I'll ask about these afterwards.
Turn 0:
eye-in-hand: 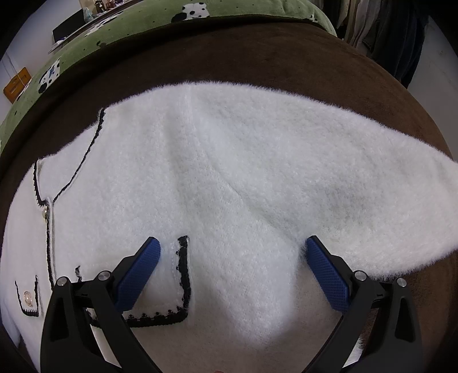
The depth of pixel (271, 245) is 9.6 centimetres.
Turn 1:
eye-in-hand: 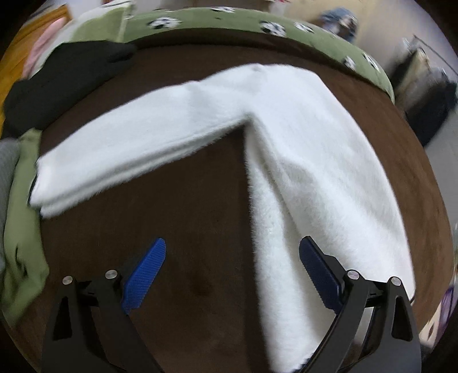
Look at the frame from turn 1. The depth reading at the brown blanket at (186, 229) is 18.3 centimetres.
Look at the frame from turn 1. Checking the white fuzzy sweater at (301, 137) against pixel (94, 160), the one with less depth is pixel (94, 160).
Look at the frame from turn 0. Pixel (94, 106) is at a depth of 19.9 centimetres.
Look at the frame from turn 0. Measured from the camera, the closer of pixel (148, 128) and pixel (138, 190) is pixel (138, 190).
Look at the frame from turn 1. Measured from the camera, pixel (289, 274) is 16.0 centimetres away.
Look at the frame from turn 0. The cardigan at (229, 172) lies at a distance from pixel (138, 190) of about 7.2 centimetres.
